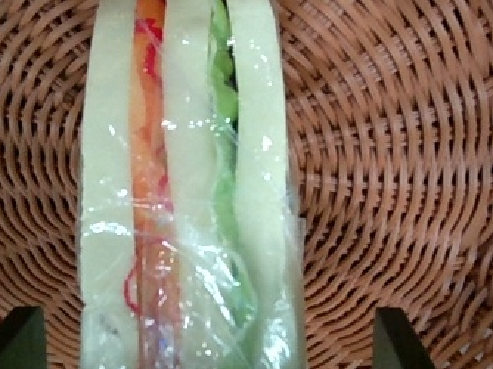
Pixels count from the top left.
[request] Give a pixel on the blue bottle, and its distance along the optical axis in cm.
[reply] I can't spot any blue bottle.
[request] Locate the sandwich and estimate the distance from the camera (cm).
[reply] x=186, y=260, 12.7cm
